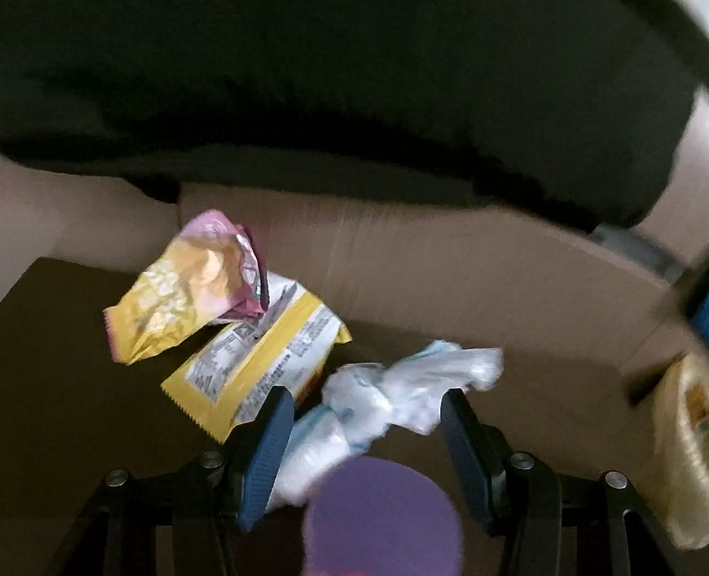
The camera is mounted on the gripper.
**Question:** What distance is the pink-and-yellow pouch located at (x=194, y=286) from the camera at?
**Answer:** ~172 millimeters

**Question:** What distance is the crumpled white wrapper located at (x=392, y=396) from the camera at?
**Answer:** ~143 millimeters

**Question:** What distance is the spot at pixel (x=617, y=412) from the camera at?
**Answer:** ~227 millimeters

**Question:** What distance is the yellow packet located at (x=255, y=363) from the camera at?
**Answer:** ~168 millimeters

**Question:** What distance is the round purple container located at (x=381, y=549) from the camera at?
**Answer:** ~102 millimeters

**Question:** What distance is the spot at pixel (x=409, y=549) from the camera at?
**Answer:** ~104 millimeters

